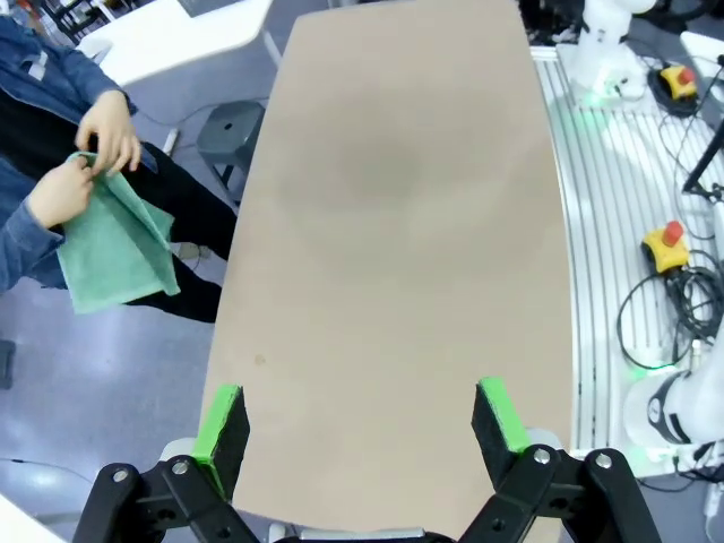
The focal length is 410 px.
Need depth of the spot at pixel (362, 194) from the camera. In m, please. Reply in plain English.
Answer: Roughly 0.725 m from the viewpoint.
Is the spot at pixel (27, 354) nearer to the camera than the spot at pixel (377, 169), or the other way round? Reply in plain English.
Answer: Should be the spot at pixel (377, 169).
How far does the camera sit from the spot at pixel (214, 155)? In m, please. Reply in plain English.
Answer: Somewhere near 1.524 m.
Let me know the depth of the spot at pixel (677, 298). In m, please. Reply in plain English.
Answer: I'd say 0.624 m.
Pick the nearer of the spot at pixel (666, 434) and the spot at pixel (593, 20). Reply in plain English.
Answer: That would be the spot at pixel (666, 434).
